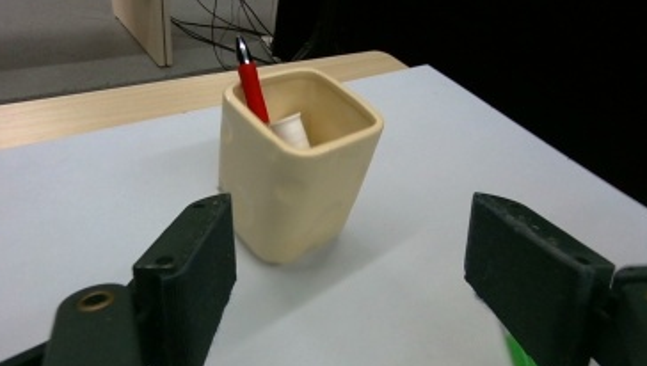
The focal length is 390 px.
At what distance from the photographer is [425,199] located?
14.85 inches

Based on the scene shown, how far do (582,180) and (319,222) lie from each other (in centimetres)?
37.0

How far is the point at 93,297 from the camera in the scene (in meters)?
0.066

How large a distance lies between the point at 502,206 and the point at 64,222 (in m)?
0.293

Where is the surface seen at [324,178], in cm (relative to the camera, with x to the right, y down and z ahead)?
(0.0, -0.2, 22.9)

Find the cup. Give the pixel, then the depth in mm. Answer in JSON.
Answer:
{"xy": [299, 175], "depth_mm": 216}

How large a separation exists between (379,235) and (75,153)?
268 mm

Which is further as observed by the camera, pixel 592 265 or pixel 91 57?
pixel 91 57

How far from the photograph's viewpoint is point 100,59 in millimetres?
1669

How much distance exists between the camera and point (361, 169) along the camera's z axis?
0.843 ft

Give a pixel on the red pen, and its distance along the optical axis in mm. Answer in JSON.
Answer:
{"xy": [253, 86], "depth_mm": 231}

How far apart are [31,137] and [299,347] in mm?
315

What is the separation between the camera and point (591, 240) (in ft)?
1.256

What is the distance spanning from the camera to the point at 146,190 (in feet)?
1.019

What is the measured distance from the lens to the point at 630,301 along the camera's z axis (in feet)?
0.211

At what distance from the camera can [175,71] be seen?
1.702 meters

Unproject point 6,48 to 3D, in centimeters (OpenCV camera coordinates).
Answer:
(-131.2, -55.5, 158.3)

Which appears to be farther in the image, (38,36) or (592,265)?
(38,36)
